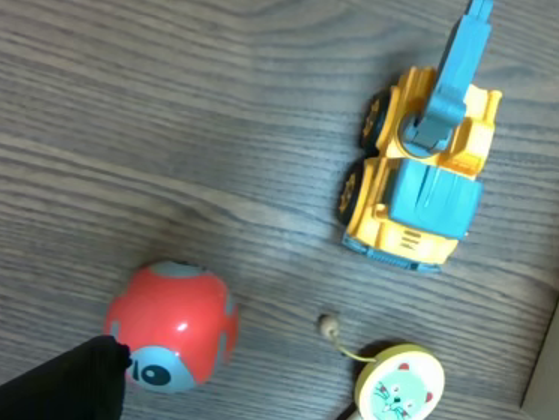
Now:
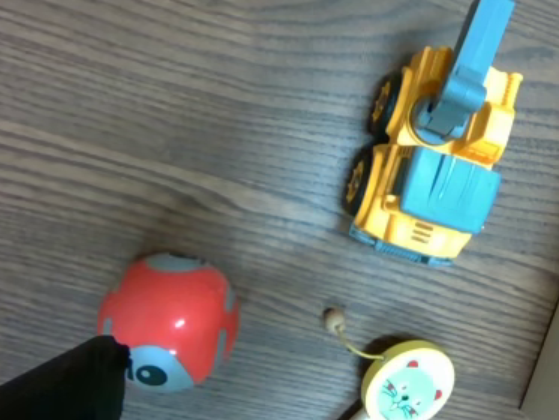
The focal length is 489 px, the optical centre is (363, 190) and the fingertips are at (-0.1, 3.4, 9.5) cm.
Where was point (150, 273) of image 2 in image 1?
[154, 279]
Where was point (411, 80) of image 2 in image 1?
[398, 98]
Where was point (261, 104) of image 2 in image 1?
[259, 121]
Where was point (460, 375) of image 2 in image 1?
[451, 379]
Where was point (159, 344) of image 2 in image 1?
[163, 345]
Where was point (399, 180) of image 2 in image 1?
[388, 190]
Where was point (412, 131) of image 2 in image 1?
[400, 144]
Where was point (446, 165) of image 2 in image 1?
[430, 175]
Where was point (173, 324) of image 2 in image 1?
[176, 327]
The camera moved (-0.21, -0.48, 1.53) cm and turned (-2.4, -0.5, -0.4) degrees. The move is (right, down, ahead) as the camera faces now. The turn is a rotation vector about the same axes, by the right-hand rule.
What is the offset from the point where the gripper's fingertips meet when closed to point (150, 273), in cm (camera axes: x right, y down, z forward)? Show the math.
Match in image 1: (154, 279)
Lens distortion: small
With the camera's turn undone = (154, 279) rotated by (2.4, 0.5, 0.4) degrees = (160, 256)
Parallax in y = 256 - 273 = -17 px
Pixels from centre = 256 - 190 = 66 px
Depth = (focal length * move down - pixels from centre * move ahead) / parallax = (489 * (-0.48) - 66 * 1.53) / (-17) = (-234.72 - 100.98) / (-17) = -335.7 / (-17) = 19.7 cm
Right of the camera = (x - centre x) * depth / focal length = (150 - 363) * 19.7 / 489 = -8.6 cm
Down from the camera = (y - centre y) * depth / focal length = (273 - 190) * 19.7 / 489 = 3.3 cm
From the fingertips = (right, down, depth) - fingertips = (-8.6, 3.3, 19.7) - (-0.1, 3.4, 9.5) = (-8.5, -0.1, 10.2) cm
Between the fingers? no
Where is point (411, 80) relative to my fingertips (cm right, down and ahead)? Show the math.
Match in image 1: (398, 98)
Lens distortion: small
With the camera's turn undone = (398, 98) rotated by (2.4, 0.5, 0.4) degrees = (403, 77)
Parallax in x = 403 - 411 = -8 px, too small to triangulate
Depth ~ 22.7 cm
Right of the camera = (x - centre x) * depth / focal length = (411 - 363) * 22.7 / 489 = 2.2 cm
Down from the camera = (y - centre y) * depth / focal length = (80 - 190) * 22.7 / 489 = -5.1 cm
From the fingertips = (right, down, depth) - fingertips = (2.2, -5.1, 22.7) - (-0.1, 3.4, 9.5) = (2.3, -8.5, 13.2) cm
Between the fingers? no
